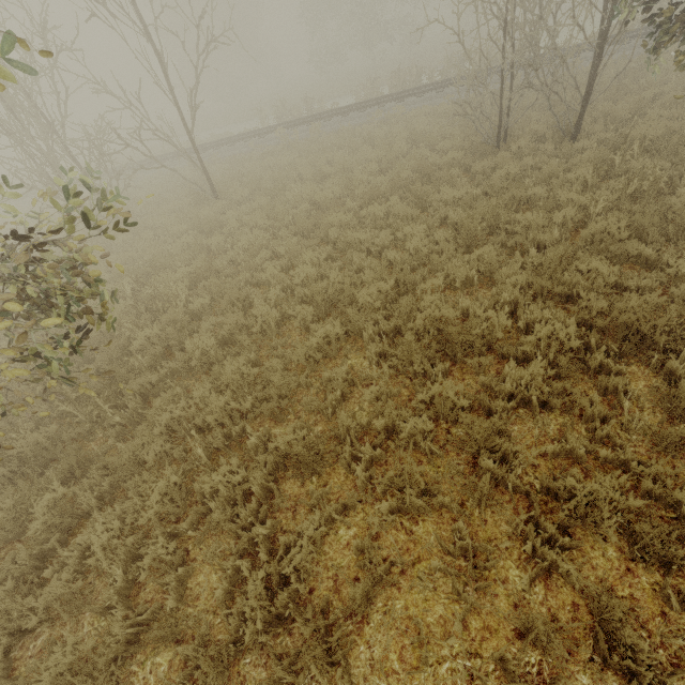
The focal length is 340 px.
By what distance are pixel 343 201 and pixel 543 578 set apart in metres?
10.2

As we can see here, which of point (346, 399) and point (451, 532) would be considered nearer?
point (451, 532)

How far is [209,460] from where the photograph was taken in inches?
187

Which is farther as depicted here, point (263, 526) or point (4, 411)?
point (4, 411)

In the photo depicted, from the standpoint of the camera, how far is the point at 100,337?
23.9ft

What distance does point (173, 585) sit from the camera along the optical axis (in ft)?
11.6

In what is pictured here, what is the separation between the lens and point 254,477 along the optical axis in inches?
161

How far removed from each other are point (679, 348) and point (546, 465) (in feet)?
7.56

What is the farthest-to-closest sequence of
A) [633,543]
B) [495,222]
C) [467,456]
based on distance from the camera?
1. [495,222]
2. [467,456]
3. [633,543]

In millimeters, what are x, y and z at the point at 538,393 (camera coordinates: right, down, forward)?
(2314, 599, 4035)

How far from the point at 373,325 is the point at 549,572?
362 centimetres

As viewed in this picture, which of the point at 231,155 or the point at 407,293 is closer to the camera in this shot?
the point at 407,293

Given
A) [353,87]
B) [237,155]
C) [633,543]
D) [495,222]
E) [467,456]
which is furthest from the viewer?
[353,87]

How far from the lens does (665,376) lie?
13.4 ft

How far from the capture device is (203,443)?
4.64m

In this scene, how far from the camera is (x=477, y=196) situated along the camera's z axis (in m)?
8.03

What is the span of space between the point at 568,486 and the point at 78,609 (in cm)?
519

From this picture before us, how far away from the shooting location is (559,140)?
951 cm

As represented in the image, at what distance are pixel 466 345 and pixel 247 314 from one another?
13.9 feet

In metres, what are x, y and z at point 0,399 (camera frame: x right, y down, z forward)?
(-4.40, 0.74, 4.41)

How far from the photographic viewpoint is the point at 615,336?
187 inches

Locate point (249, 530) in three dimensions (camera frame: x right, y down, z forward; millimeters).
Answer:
(-1052, 2134, 3891)
